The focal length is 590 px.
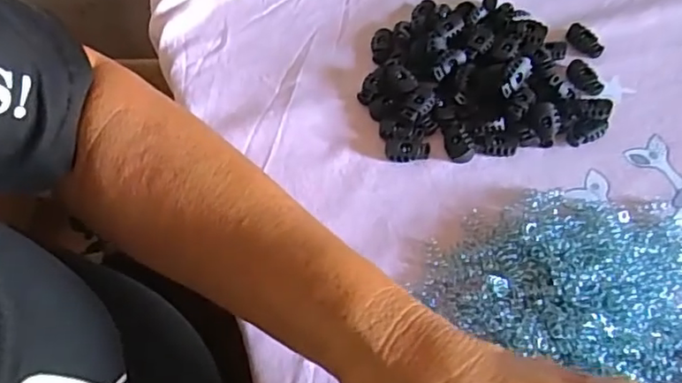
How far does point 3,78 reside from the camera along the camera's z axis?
0.235m

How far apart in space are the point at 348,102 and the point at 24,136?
20.9 cm

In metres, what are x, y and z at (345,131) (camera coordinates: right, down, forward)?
(0.003, -0.040, 0.396)

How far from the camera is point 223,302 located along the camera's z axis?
0.282m

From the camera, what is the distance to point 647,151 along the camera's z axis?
1.245 feet

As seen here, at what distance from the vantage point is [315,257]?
23.0cm

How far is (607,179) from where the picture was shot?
36.7cm

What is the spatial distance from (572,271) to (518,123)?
0.357 ft

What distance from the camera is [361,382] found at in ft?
0.679

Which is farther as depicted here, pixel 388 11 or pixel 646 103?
pixel 388 11

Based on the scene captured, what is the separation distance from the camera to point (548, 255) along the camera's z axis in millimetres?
323

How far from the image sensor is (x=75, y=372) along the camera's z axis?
0.707 ft

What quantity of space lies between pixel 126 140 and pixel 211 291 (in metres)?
0.080

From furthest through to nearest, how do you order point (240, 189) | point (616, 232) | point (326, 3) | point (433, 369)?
point (326, 3), point (616, 232), point (240, 189), point (433, 369)

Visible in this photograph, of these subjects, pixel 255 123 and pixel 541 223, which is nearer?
pixel 541 223

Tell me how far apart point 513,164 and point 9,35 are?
0.930ft

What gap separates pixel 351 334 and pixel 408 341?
0.020 metres

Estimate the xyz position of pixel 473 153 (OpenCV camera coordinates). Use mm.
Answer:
(85, -25, 379)

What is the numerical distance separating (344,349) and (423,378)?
31 mm

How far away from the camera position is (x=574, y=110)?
0.384 m

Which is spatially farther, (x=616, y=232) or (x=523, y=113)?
(x=523, y=113)

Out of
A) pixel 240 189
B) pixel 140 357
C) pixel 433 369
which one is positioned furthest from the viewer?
pixel 140 357

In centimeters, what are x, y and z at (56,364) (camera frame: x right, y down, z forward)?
(-10.1, 6.1, 21.0)
